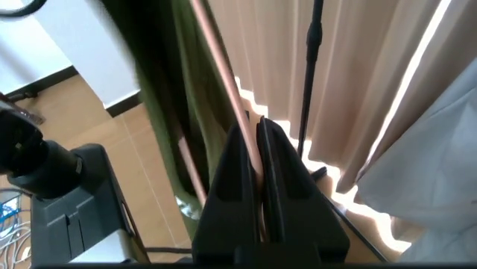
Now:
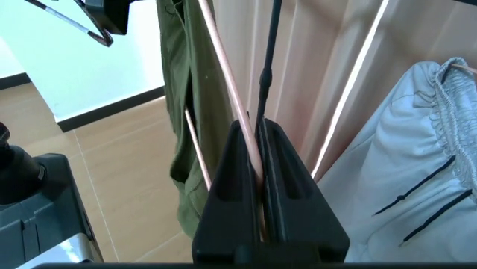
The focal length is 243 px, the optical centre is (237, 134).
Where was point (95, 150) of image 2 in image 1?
[141, 133]
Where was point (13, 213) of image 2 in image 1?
[58, 208]
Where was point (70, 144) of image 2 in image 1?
[119, 128]
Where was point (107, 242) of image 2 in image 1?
[161, 220]
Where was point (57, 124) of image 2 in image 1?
[106, 110]
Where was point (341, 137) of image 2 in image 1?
[415, 101]
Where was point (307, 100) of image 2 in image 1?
[366, 58]
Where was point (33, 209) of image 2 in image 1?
[76, 204]
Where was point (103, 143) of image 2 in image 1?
[148, 125]
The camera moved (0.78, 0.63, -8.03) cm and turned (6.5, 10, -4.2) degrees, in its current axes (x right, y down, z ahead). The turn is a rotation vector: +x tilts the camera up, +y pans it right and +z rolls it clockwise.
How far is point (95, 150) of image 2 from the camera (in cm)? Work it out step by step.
Same point in image 1: (141, 133)
Lens distortion: small
With the camera's turn undone = (141, 133) rotated by (-6.5, -10, 4.2) degrees = (86, 153)
Parallax in x = 86 - 95 = -9 px, too small to triangulate
Depth ≈ 154.8 cm
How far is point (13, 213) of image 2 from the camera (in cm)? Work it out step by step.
Same point in image 1: (58, 208)
Lens distortion: small
With the camera's turn undone = (58, 208) rotated by (-6.5, -10, 4.2) degrees = (-36, 237)
Parallax in x = -36 - 13 = -49 px
Pixels from centre = -36 - 237 = -273 px
Depth = (focal length × move right - pixels from centre × move ahead) / parallax = (243 × 0.78 - (-273) × (-8.03)) / (-49) = (189.54 - 2192.19) / (-49) = -2002.65 / (-49) = 40.9 cm
